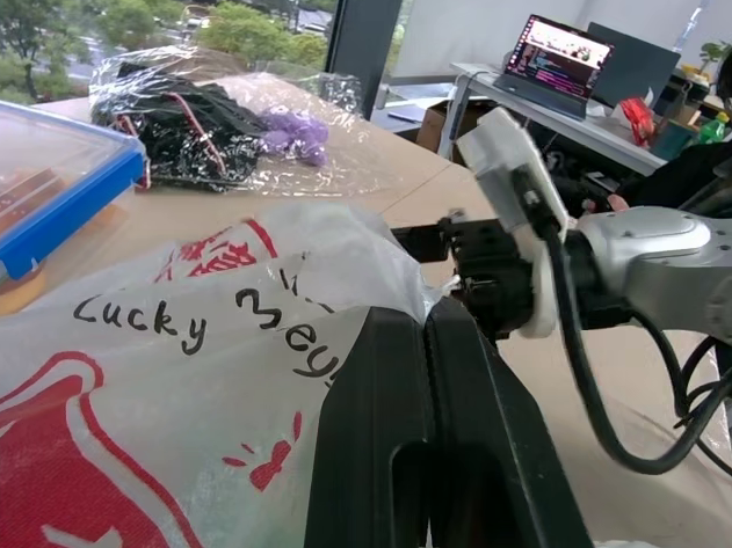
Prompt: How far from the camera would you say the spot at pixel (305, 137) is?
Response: That's 484 mm.

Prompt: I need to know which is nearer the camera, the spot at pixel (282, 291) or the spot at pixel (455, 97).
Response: The spot at pixel (282, 291) sits closer.

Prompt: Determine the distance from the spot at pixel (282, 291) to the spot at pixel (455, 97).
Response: Estimated: 1279 mm.

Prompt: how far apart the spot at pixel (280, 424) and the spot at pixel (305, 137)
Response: roughly 427 mm

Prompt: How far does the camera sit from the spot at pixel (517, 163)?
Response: 168 mm or so.

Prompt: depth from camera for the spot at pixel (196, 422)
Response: The depth is 102 mm.

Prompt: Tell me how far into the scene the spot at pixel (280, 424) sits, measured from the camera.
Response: That's 97 mm.

